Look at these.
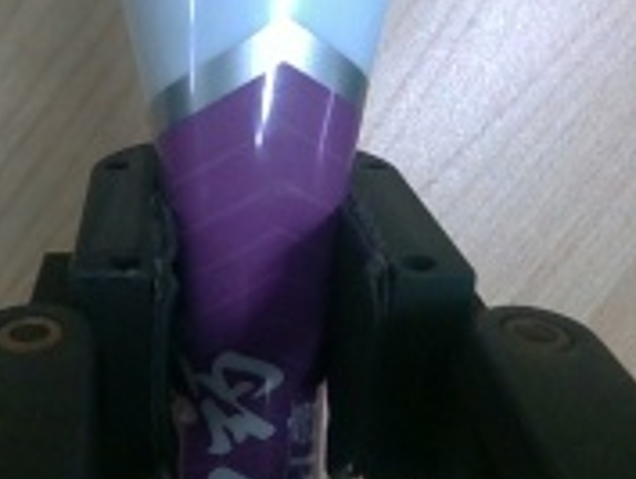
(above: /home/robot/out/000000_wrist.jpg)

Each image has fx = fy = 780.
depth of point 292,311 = 3.6 in
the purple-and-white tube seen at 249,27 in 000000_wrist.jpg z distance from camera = 3.0 in
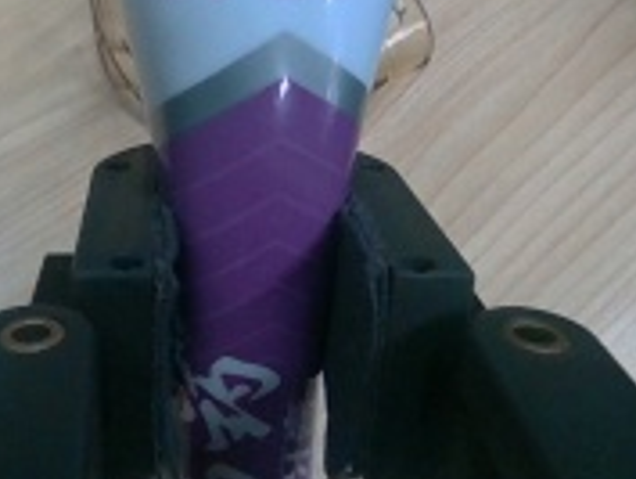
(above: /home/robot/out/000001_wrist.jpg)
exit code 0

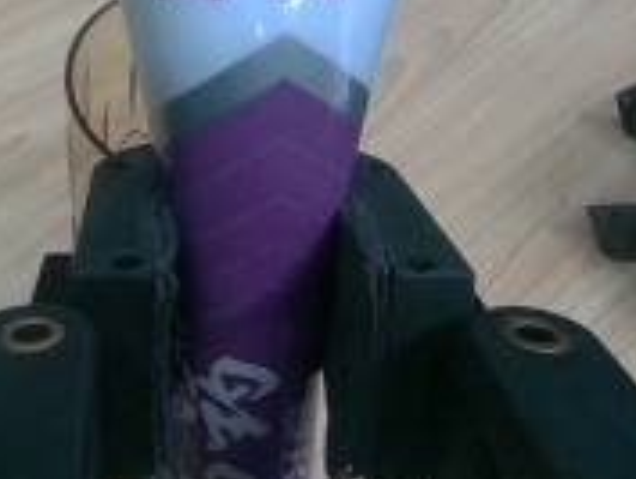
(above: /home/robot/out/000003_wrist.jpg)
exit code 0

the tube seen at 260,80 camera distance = 3.2 in
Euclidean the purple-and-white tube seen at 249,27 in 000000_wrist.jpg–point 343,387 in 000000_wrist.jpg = 1.6 in
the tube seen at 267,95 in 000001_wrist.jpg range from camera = 3.2 in
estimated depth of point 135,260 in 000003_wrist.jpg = 3.1 in
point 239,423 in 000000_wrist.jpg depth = 3.6 in
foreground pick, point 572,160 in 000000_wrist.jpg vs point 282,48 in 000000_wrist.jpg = Point 282,48 in 000000_wrist.jpg
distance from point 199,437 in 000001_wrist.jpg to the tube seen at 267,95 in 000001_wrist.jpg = 1.7 in
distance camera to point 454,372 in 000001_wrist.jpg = 3.2 in
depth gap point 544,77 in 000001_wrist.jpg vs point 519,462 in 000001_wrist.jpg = 8.4 in
